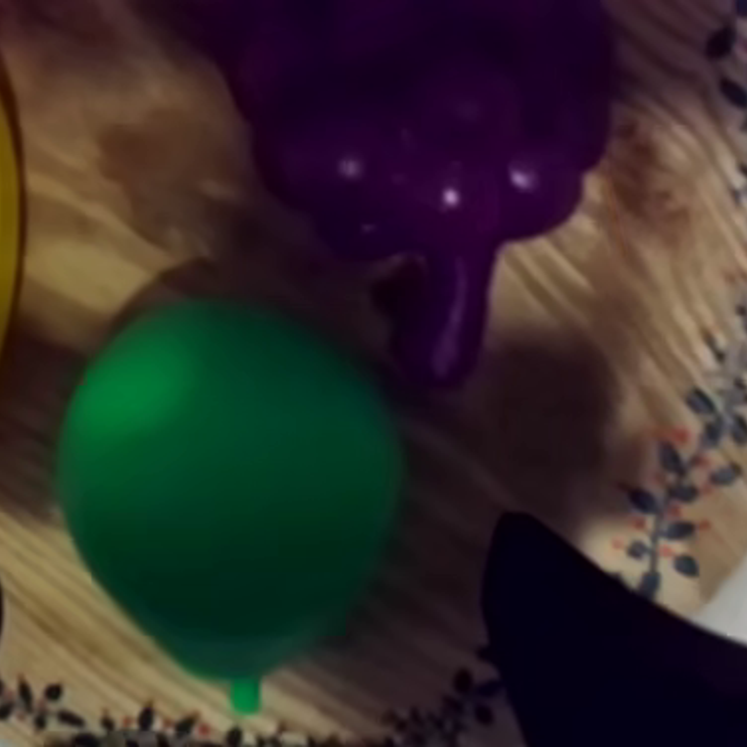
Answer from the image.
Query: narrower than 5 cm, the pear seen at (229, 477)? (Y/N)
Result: N
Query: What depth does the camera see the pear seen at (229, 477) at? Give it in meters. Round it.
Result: 0.12
